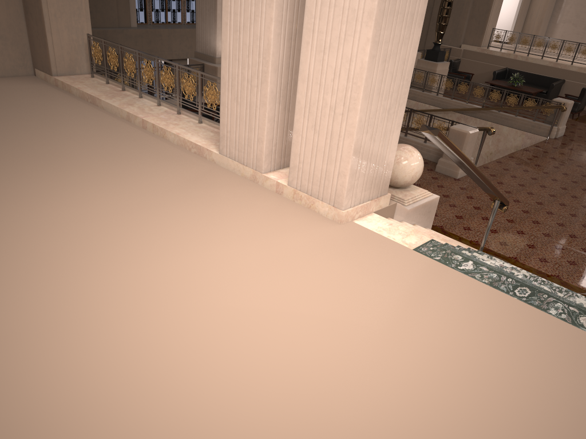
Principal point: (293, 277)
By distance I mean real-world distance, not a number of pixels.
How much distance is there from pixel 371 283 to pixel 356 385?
3.66 ft

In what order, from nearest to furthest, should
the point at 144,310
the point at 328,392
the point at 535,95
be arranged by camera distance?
the point at 328,392 → the point at 144,310 → the point at 535,95

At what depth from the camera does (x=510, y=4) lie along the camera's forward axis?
19.3m

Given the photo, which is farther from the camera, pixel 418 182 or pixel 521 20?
pixel 521 20

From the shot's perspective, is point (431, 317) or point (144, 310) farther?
point (431, 317)

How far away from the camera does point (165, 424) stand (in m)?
2.46

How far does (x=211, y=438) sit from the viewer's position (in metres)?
2.41

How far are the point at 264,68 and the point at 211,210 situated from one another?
1389mm

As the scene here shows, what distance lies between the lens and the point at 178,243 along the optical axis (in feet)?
13.0

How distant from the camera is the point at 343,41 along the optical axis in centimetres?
393

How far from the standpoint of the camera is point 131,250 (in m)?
3.81

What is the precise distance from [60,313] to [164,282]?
70 cm

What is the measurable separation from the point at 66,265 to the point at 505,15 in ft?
69.8

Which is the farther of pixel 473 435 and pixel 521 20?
pixel 521 20

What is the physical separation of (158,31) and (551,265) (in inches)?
568

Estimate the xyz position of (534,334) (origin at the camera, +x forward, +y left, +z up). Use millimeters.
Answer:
(3399, -1630, -383)

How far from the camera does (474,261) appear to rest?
4193 millimetres

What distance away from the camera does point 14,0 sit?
24.6ft

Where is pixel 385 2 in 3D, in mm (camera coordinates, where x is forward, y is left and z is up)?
(3706, -684, 2022)

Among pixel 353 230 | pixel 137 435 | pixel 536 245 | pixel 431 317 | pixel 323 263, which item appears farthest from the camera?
pixel 536 245

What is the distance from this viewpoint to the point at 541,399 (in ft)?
9.39

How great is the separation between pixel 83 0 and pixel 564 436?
27.3 ft

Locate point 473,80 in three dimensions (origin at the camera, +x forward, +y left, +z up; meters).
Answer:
(17.10, -6.12, 6.69)
